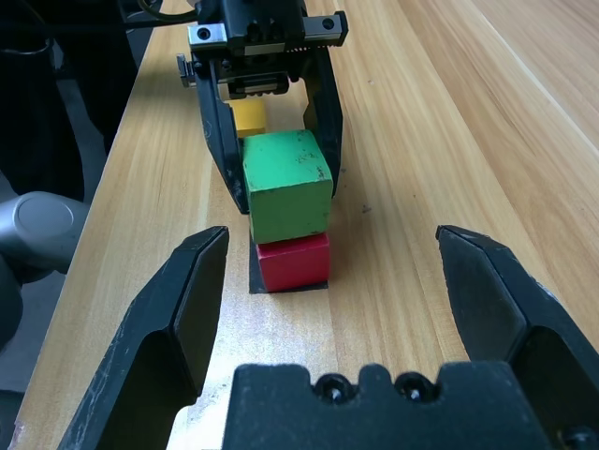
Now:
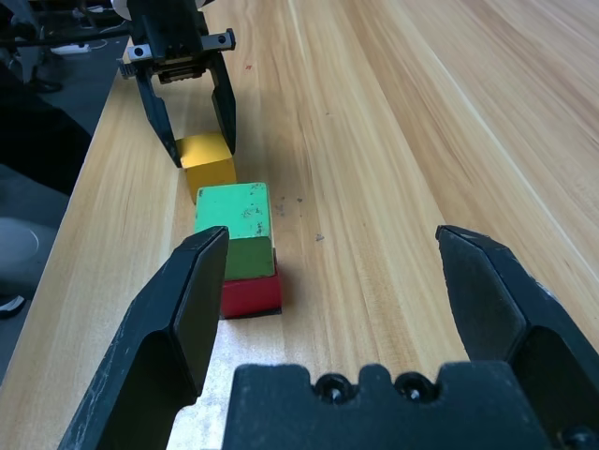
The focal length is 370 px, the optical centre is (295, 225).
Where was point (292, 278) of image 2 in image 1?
[338, 252]
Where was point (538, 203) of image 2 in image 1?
out of view
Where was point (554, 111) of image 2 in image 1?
out of view
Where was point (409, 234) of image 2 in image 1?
[465, 207]
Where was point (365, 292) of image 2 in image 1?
[418, 267]
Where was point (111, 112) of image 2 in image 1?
[144, 82]
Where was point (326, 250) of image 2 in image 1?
[373, 222]
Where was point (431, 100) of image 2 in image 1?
[483, 66]
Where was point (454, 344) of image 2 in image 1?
hidden
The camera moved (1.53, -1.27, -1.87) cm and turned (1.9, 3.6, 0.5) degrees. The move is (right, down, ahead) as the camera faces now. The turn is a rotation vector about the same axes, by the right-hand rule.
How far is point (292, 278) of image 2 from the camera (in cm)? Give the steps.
In image 1: (338, 252)
Lens distortion: small
With the camera's turn undone = (338, 252) rotated by (-1.9, -3.6, -0.5) degrees = (315, 264)
Disparity in x = 315 − 292 = 23 px
Pixels from centre = 315 − 295 = 20 px
Depth = (focal length × move right − pixels from centre × move ahead) ÷ disparity = (370 × 1.53 − 20 × (-1.87)) ÷ 23 = (566.1 − (-37.4)) ÷ 23 = 603.5 ÷ 23 = 26.2 cm
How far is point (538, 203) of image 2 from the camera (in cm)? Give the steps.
In image 1: out of view, so can't triangulate
Estimated depth ≈ 30.9 cm
